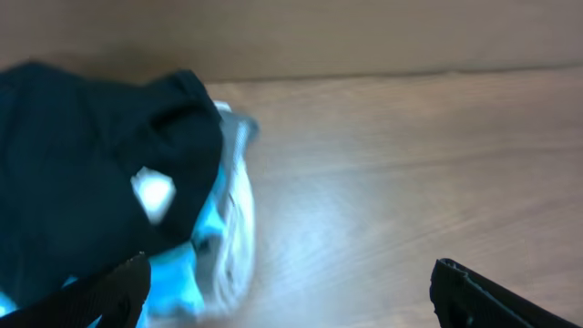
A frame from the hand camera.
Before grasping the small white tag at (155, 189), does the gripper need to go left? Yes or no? yes
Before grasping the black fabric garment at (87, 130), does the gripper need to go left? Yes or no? yes
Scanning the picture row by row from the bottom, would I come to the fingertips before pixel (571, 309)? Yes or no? No.
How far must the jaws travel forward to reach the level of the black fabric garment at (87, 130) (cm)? The black fabric garment at (87, 130) is 11.9 centimeters ahead.
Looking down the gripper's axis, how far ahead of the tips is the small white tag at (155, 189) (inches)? Estimated 4.7 inches.
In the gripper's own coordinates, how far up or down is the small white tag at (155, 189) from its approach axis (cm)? For the arm to point straight at the small white tag at (155, 189), its up/down shift in the gripper frame is 4.3 centimeters down.
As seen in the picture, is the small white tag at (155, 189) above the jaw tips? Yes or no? Yes.
